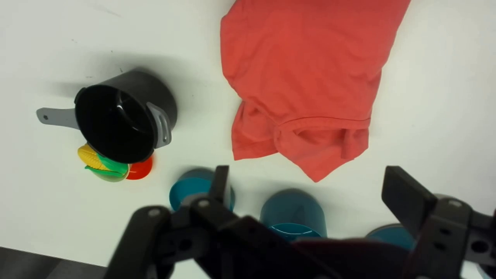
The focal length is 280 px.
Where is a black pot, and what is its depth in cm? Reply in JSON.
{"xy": [123, 115], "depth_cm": 44.9}
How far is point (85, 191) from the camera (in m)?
0.57
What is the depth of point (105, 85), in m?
0.34
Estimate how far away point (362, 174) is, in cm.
44.7
